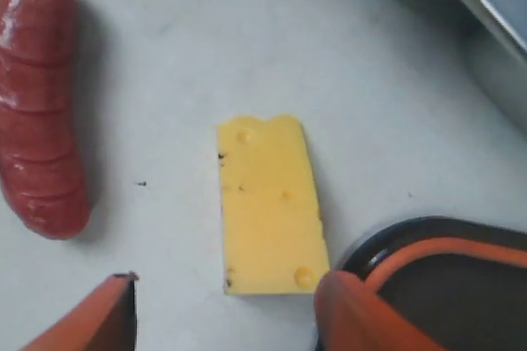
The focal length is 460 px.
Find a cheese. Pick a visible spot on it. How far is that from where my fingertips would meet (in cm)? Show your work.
Where the fingertips would meet: at (233, 306), depth ≈ 12.0 cm
Cheese: at (275, 249), depth ≈ 15.1 cm
Ahead = object depth - fingertip depth = 15.1 - 12.0 = 3.1 cm
Right of the fingertips ≈ 1.4 cm
Down from the fingertips ≈ -1.1 cm
Straight-line distance = √(ahead² + right² + down²) = √(3.1² + 1.4² + (-1.1)²) = 3.6 cm
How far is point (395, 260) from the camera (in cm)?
17.8
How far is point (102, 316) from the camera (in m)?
0.090
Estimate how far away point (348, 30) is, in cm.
17.7
